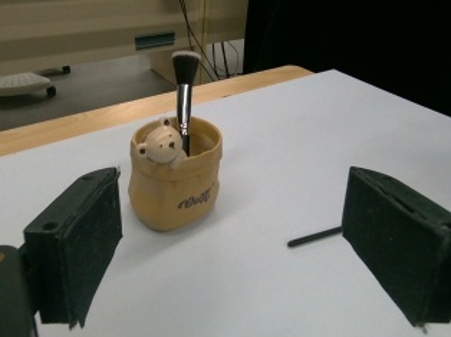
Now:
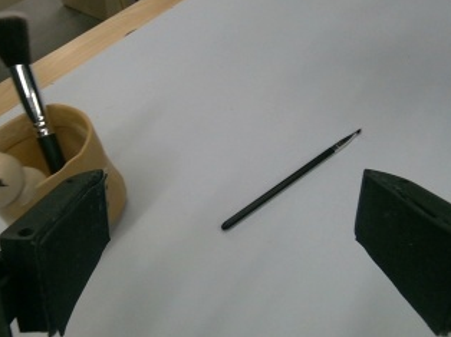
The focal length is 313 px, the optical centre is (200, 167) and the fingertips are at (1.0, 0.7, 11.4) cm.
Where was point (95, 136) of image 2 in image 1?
[221, 145]
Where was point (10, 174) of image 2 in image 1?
[178, 142]
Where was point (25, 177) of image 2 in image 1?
[181, 149]
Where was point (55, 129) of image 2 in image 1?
[189, 134]
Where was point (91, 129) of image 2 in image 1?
[220, 140]
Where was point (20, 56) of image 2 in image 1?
[189, 79]
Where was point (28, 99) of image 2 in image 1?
[183, 107]
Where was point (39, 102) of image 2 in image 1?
[188, 112]
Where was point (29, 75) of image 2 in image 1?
[189, 93]
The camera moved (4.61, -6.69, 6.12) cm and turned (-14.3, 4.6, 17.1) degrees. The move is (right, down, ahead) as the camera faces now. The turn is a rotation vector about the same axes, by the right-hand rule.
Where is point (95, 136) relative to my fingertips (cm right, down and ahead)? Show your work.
In image 1: (221, 145)
Lens distortion: small
Corrected for the turn = (221, 145) rotated by (14.3, -4.6, -17.1) degrees = (177, 63)
Disparity in x = 177 - 95 = 82 px
Pixels from centre = 177 - 200 = -23 px
Depth = (focal length × move right - pixels from centre × move ahead) / disparity = (313 × 4.61 - (-23) × 6.12) / 82 = (1442.93 - (-140.76)) / 82 = 1583.69 / 82 = 19.3 cm
Right of the camera = (x - centre x) × depth / focal length = (95 - 200) × 19.3 / 313 = -6.5 cm
Down from the camera = (y - centre y) × depth / focal length = (136 - 167) × 19.3 / 313 = -1.9 cm
From the fingertips = (right, down, depth) - fingertips = (-6.5, -1.9, 19.3) - (1.0, 0.7, 11.4) = (-7.5, -2.6, 7.9) cm
If I closed now, would that point be between the fingertips? no
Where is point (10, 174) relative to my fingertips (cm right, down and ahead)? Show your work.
In image 1: (178, 142)
Lens distortion: small
Corrected for the turn = (178, 142) rotated by (14.3, -4.6, -17.1) degrees = (132, 73)
Disparity in x = 132 - 10 = 122 px
Pixels from centre = 132 - 200 = -68 px
Depth = (focal length × move right - pixels from centre × move ahead) / disparity = (313 × 4.61 - (-68) × 6.12) / 122 = (1442.93 - (-416.16)) / 122 = 1859.09 / 122 = 15.2 cm
Right of the camera = (x - centre x) × depth / focal length = (10 - 200) × 15.2 / 313 = -9.2 cm
Down from the camera = (y - centre y) × depth / focal length = (174 - 167) × 15.2 / 313 = 0.3 cm
From the fingertips = (right, down, depth) - fingertips = (-9.2, 0.3, 15.2) - (1.0, 0.7, 11.4) = (-10.2, -0.4, 3.8) cm
If I closed now, would that point be between the fingertips? no
